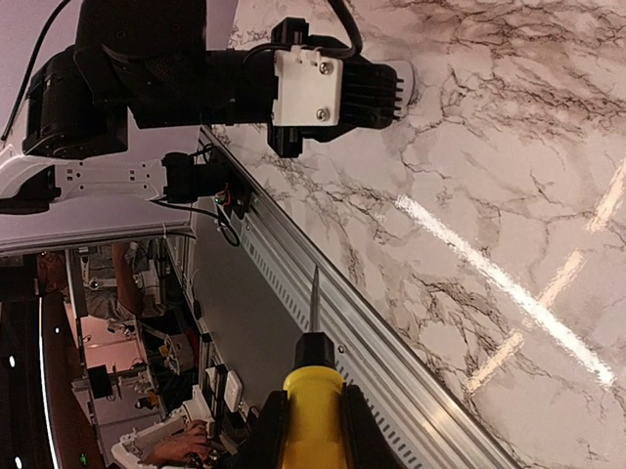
**What's the range from the camera to the spot at column 479, row 251?**
It's about 0.249 m away.

**The spot at column 295, row 450 — depth?**
Roughly 0.070 m.

**distance from camera to the spot at column 295, row 255?**
Maybe 0.473 m.

**which is nearer, the spot at column 235, row 143 or the spot at column 376, row 159**
Pretty sure it's the spot at column 376, row 159.

